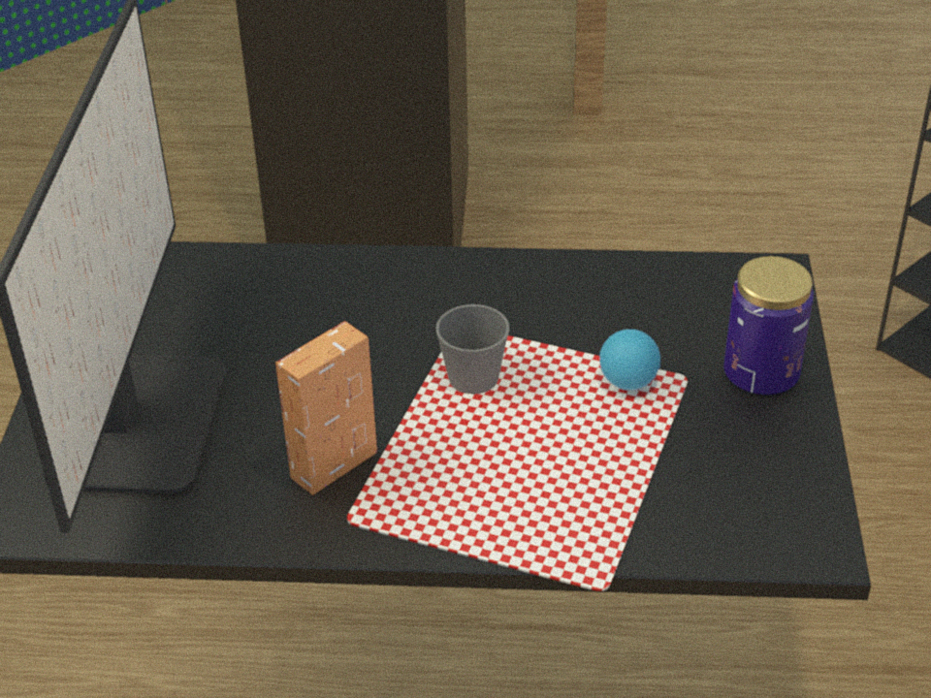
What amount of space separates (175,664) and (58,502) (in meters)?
1.14

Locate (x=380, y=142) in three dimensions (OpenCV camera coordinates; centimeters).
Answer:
(-16.4, -39.9, 295.9)

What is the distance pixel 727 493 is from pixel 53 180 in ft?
2.52

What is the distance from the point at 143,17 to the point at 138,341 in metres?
2.56

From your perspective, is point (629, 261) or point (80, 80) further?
point (80, 80)

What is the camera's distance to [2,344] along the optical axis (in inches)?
124.78

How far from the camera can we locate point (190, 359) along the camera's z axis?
1.82 m

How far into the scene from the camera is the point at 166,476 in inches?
65.82

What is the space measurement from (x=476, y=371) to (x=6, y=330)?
1.913 ft

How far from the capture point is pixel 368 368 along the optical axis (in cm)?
162.3

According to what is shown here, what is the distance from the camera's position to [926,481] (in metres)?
2.83

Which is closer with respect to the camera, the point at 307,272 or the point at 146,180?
the point at 146,180

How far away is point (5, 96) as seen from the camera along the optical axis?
3909mm

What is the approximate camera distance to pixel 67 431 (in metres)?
1.49

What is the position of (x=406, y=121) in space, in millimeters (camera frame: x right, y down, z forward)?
(-112, -433, 2925)

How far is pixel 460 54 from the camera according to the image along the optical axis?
10.459ft

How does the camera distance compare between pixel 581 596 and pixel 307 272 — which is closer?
pixel 307 272
